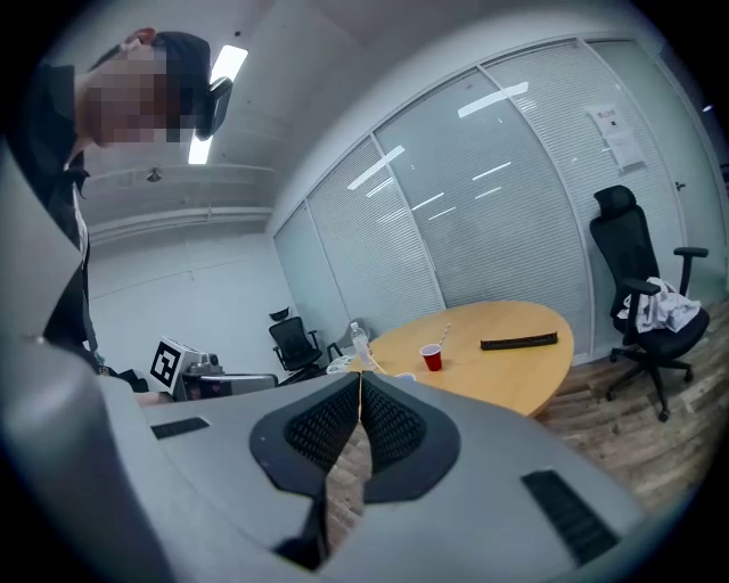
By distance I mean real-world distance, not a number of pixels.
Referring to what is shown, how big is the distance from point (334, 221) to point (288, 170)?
1226 millimetres

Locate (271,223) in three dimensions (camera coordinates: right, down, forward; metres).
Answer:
(-1.570, -1.094, 2.602)

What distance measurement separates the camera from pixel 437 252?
1.238 metres

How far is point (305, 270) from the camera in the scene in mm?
2315

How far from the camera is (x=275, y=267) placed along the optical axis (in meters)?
2.738

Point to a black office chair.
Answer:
[674,341]

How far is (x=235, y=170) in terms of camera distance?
6.525ft

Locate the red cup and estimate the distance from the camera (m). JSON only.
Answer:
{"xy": [431, 358], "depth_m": 0.537}

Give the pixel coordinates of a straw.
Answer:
(445, 333)

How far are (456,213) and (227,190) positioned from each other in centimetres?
329.1

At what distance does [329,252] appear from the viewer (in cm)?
194.3

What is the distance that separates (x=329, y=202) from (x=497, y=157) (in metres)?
1.586

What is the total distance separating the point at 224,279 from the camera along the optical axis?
2.173m

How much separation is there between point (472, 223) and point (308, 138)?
7.063ft

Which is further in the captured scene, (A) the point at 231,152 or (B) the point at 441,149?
(A) the point at 231,152

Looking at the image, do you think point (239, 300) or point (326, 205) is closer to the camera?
point (326, 205)

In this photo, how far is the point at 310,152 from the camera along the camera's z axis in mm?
1734

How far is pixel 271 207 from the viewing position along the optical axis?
98.43 inches

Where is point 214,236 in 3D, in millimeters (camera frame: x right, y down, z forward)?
(-2374, -827, 2153)

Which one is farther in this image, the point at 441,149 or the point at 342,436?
the point at 441,149
